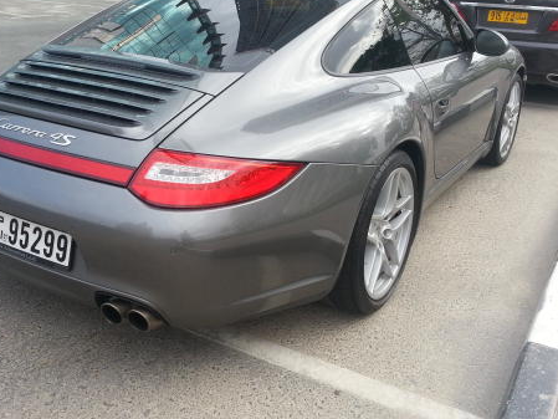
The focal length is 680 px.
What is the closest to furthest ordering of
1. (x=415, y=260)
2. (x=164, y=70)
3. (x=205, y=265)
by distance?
1. (x=205, y=265)
2. (x=164, y=70)
3. (x=415, y=260)

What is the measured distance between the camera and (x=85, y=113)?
242cm

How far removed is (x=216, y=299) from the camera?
7.39ft

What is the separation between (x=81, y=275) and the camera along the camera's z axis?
227 cm

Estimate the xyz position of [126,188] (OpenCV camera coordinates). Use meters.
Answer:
(-0.49, -0.07, 2.17)

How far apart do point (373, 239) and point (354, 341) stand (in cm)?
43

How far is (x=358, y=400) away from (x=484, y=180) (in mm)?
2802

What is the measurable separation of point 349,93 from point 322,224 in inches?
23.1

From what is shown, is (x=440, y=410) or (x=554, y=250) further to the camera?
(x=554, y=250)

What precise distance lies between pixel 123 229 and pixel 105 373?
0.70 meters

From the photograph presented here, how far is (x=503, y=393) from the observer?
8.49 ft

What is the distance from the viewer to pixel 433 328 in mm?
2988

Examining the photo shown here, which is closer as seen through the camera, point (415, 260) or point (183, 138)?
point (183, 138)

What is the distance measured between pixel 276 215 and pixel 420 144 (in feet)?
3.53

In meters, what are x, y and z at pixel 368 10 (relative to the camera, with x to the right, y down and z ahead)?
(0.41, -0.90, 3.06)

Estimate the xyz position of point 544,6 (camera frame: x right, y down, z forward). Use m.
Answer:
(2.52, -1.92, 6.45)

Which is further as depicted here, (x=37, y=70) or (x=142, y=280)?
(x=37, y=70)

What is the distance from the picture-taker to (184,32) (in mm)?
2859

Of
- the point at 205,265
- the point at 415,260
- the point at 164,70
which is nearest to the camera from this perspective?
the point at 205,265

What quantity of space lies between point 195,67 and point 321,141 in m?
0.57

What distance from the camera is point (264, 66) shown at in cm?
254

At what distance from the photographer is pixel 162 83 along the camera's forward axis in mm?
2483

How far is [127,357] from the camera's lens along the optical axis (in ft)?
8.68
